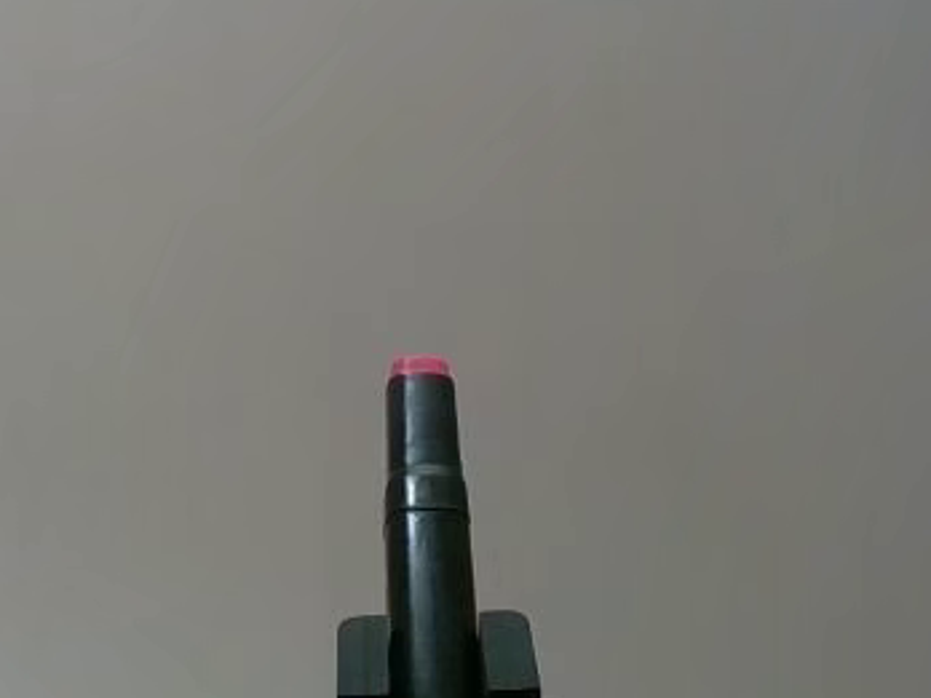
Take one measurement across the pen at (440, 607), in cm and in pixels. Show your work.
Physical size ≈ 1.2 cm
Edge pixels: (389, 609), (474, 607)
Size in pixels = √((474 − 389)² + (609 − 607)²) = 85 px
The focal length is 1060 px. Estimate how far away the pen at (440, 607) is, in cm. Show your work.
Depth = focal length × physical size ÷ size in pixels = 1060 × 1.2 ÷ 85 = 15.0 cm
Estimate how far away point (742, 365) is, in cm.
28.3
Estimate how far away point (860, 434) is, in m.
0.27
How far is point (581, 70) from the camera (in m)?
0.30
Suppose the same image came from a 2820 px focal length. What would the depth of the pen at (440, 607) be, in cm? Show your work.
Depth = focal length × physical size ÷ size in pixels = 2820 × 1.2 ÷ 85 = 39.8 cm
